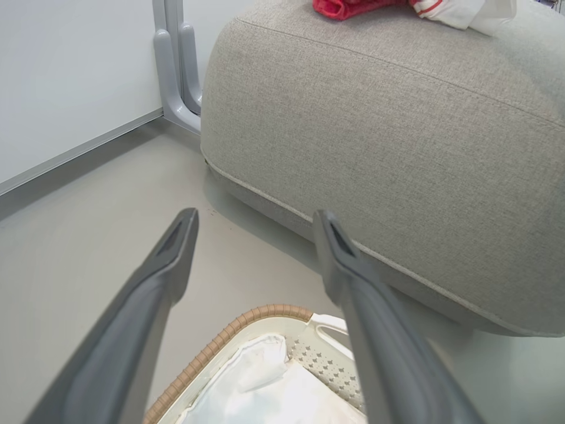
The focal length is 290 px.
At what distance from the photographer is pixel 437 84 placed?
284 mm

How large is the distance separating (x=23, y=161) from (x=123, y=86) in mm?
217

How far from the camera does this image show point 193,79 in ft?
2.070

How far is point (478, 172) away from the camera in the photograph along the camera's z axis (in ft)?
0.938

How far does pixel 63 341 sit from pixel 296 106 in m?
0.383

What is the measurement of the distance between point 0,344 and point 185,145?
0.473 metres

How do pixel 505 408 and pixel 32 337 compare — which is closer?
pixel 32 337

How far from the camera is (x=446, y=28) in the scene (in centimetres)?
31.1

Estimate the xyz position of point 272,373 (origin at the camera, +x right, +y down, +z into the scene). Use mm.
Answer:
(-11, 170, 308)

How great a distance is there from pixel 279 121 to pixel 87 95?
0.357 meters

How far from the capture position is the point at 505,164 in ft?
0.906

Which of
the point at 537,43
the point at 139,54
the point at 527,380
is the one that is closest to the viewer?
the point at 537,43

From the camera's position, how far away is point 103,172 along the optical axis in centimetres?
50.8

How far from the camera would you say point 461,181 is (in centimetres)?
29.5

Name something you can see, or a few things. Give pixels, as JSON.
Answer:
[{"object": "clothing", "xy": [347, 7]}]

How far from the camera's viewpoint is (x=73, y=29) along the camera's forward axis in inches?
14.76

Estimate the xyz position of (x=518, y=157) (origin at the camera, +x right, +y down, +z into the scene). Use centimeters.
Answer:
(20.7, -4.8, 27.1)
